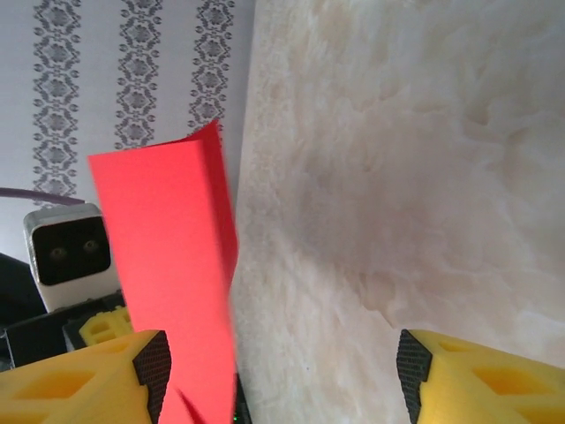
The paper @ [169, 264] left of the gripper?
yes
If the end effector travels 2 cm straight along where it's pointed, does it stop short of the paper @ [169, 264]?
yes
